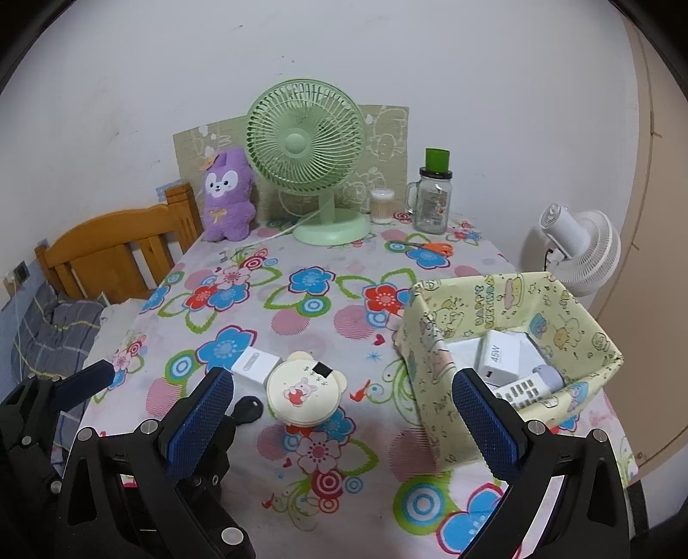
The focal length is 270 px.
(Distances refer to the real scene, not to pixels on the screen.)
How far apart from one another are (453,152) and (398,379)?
23.27 inches

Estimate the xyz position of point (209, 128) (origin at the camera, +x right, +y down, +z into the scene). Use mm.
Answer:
(-327, -411, 500)

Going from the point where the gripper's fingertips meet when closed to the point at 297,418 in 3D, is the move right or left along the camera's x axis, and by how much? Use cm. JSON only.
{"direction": "left", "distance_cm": 4.2}

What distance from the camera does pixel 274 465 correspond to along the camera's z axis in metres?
0.199

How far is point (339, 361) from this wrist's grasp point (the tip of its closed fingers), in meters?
0.173

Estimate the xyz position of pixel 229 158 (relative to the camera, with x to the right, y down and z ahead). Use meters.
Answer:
(-0.265, -0.320, 0.524)

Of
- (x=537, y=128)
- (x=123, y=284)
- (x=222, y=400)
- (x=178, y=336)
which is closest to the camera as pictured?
(x=222, y=400)

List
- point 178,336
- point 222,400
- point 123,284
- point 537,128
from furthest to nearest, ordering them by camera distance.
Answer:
1. point 123,284
2. point 537,128
3. point 178,336
4. point 222,400

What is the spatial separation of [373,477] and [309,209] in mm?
610

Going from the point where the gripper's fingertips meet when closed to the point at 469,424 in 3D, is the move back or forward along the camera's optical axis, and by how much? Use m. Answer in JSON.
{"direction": "back", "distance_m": 0.042}

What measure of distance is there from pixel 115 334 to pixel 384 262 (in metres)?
0.585

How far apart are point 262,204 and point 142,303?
398mm

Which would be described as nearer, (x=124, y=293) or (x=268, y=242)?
(x=268, y=242)

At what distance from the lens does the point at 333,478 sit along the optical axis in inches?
7.50

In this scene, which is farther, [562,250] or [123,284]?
[123,284]

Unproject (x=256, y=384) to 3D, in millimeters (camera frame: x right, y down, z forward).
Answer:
(-90, 93, 255)

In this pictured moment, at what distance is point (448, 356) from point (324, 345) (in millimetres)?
175

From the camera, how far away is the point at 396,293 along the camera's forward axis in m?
0.394

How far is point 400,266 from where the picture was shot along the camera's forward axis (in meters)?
0.452

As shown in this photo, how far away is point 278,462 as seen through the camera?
202 millimetres

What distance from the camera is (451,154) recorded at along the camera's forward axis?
1.876ft

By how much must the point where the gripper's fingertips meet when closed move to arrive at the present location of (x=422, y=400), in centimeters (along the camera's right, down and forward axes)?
(7.2, 6.1, 9.3)

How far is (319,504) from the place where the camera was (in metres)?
0.170

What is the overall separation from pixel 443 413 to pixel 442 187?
18.33 inches

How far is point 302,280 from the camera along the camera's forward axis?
430 mm

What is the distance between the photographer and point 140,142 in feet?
1.567

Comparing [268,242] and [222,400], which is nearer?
[222,400]
